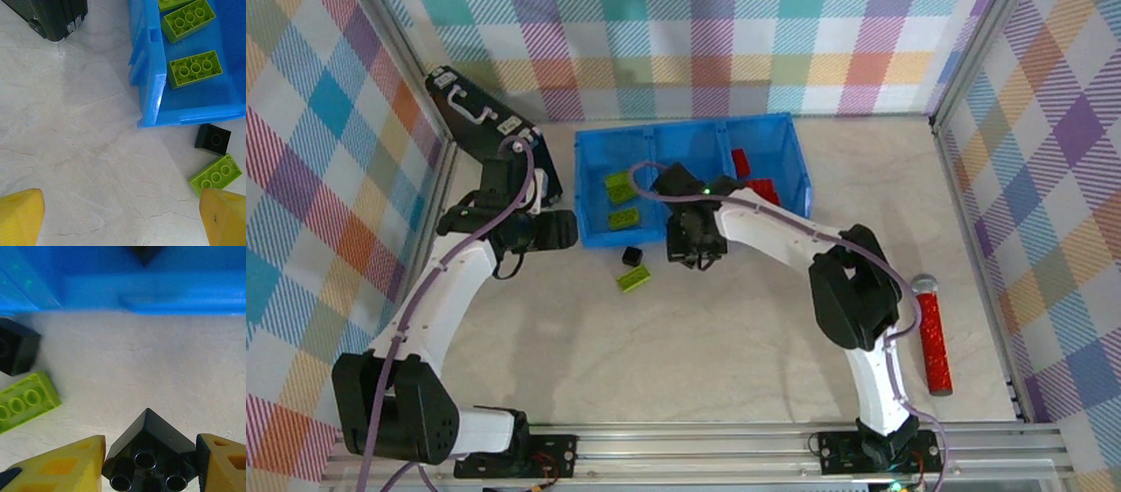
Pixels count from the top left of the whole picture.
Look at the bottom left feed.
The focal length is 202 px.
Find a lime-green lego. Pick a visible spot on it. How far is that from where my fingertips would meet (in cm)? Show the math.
Where the fingertips would meet: pixel (151, 445), depth: about 9.3 cm
Lime-green lego: pixel (20, 402), depth: about 15.9 cm
Ahead = object depth - fingertip depth = 15.9 - 9.3 = 6.6 cm
Right of the fingertips: about -10.4 cm
Down from the fingertips: about -0.9 cm
Total distance = sqrt(ahead^2 + right^2 + down^2) = sqrt(6.6^2 + (-10.4)^2 + (-0.9)^2) = 12.4 cm
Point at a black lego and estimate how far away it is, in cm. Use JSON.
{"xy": [149, 443], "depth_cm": 8.3}
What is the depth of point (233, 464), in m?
0.07
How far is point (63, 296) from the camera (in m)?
0.09
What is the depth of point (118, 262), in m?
0.14
